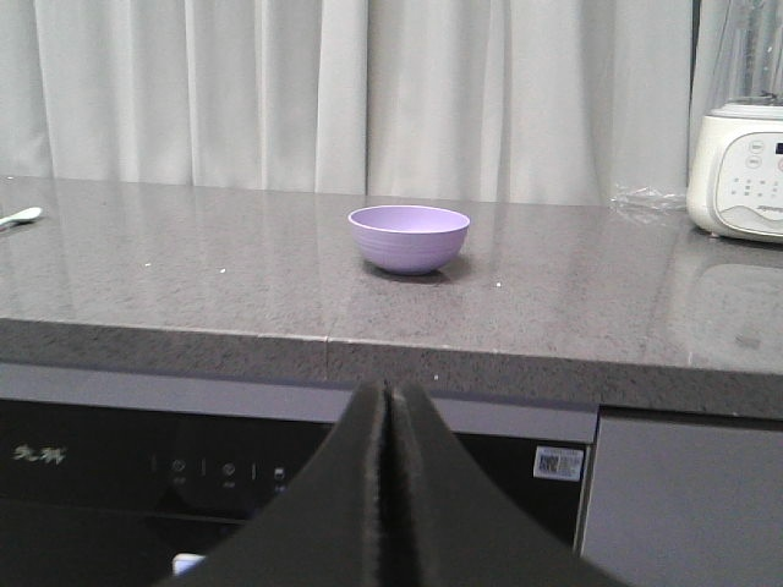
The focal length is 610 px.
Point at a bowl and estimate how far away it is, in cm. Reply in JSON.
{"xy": [404, 239], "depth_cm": 59.9}
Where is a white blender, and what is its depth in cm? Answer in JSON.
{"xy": [735, 190], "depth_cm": 79.0}
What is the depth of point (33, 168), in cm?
115.0
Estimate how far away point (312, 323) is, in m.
0.521
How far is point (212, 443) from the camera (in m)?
0.542
